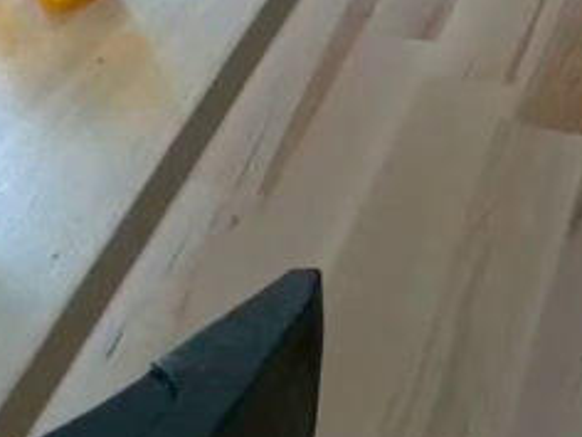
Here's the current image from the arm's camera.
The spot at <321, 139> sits 0.388 m from the camera.
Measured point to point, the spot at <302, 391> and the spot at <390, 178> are 0.278 m apart.
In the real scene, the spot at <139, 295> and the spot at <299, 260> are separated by 0.073 m, point to point.
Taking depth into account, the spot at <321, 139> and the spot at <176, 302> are 0.102 m apart.
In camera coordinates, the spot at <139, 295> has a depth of 0.367 m.
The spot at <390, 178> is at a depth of 0.363 m.
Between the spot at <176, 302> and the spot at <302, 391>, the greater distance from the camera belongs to the spot at <176, 302>.
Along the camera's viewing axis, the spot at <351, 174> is 0.371 m out.
